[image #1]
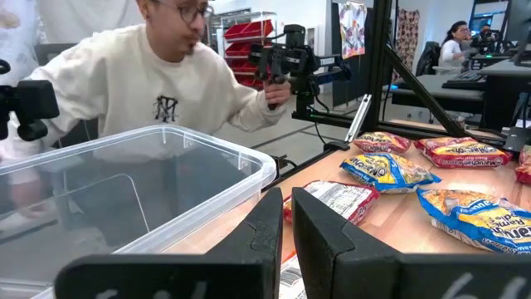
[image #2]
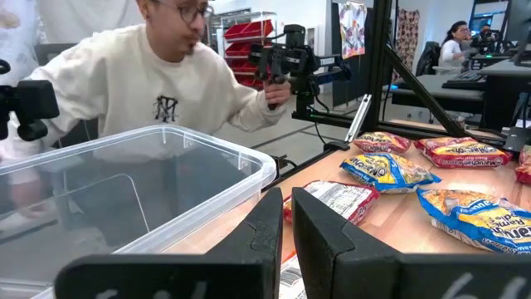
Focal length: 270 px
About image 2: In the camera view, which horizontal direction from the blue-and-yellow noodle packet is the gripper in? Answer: Left
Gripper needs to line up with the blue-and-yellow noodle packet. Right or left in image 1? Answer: Right
